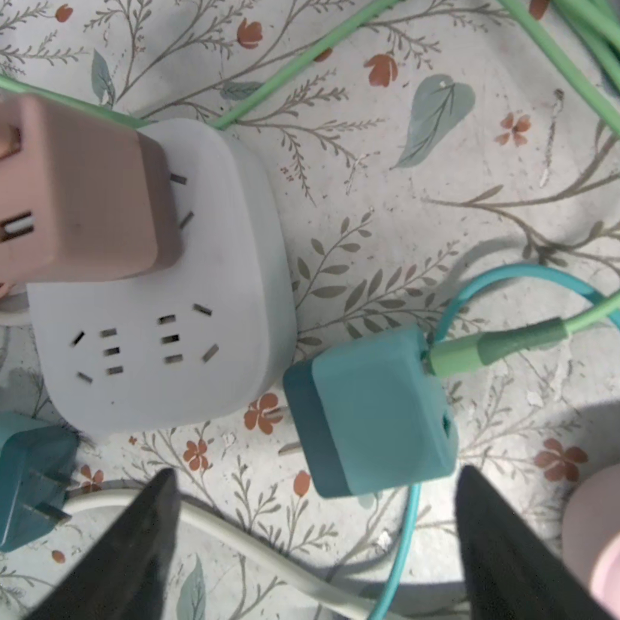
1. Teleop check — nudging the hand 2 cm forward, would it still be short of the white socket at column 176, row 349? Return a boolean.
true
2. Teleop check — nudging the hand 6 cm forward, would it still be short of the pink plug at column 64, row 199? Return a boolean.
false
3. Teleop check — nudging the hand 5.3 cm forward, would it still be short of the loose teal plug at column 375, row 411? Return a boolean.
false
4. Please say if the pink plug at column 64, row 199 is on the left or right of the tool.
left
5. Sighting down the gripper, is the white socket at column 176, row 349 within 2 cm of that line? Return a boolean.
false
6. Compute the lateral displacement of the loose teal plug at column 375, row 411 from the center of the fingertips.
right 0.8 in
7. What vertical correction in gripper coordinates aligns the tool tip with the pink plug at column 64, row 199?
up 2.2 in
